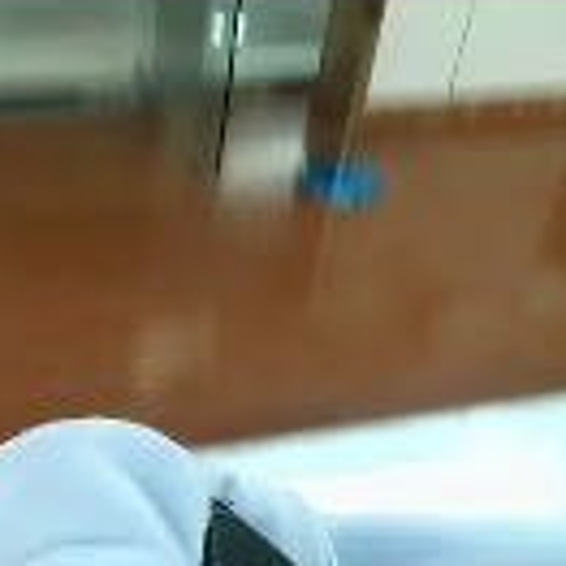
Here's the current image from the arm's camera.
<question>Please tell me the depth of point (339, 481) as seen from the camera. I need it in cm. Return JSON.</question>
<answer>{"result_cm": 91.2}</answer>
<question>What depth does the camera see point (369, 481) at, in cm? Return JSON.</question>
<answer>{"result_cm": 91.6}</answer>
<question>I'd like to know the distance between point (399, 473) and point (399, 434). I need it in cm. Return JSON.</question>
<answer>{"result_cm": 5.2}</answer>
